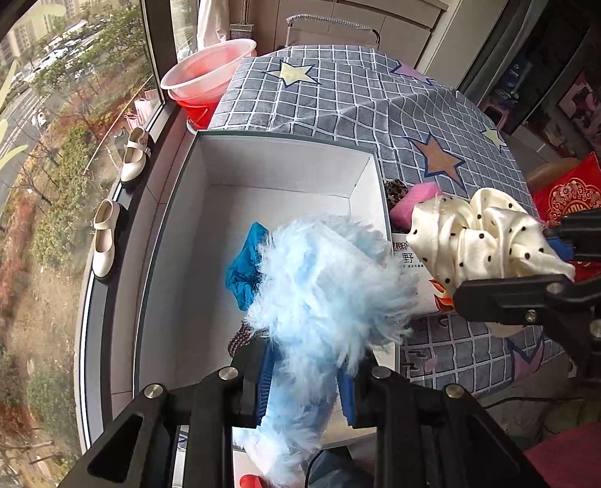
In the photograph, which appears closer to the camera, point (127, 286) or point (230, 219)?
point (230, 219)

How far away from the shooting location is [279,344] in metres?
0.09

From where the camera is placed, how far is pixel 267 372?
8.3 centimetres

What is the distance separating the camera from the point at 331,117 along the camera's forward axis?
15.59 inches

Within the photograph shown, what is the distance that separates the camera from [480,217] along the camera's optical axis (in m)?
0.09

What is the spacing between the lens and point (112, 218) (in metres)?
0.58

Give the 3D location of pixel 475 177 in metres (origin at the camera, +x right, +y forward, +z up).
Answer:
(0.373, 0.431, 0.151)

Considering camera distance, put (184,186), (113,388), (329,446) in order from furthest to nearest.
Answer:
(113,388)
(184,186)
(329,446)

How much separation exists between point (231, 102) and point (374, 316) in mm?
477

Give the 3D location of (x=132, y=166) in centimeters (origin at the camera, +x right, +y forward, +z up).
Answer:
(-57.7, 69.5, 27.8)

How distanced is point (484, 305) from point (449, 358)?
254mm

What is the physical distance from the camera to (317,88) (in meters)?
0.46

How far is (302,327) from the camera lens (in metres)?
0.08

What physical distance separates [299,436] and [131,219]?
831mm

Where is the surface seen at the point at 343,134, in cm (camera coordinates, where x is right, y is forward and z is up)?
(7.4, 40.7, 19.4)

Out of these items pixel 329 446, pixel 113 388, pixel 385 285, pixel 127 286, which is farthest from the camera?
pixel 127 286

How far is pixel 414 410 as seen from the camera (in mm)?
54

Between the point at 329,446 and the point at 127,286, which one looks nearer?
the point at 329,446

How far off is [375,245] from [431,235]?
23 millimetres

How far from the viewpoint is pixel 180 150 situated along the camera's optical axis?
3.314 feet

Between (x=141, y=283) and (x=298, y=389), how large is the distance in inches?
34.43

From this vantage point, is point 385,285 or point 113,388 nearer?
point 385,285

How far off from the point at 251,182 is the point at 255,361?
10.88 inches
